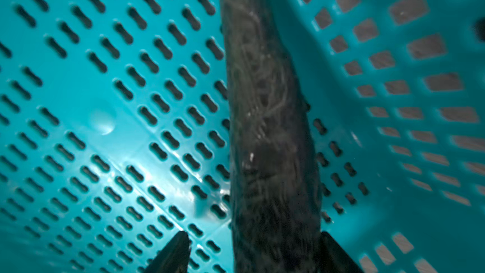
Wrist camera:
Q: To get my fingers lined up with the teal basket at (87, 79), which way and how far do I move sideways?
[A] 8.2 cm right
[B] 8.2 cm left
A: [B] 8.2 cm left
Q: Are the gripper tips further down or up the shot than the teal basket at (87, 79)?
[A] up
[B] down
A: [B] down
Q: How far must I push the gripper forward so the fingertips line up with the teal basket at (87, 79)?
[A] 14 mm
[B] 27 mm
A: [B] 27 mm
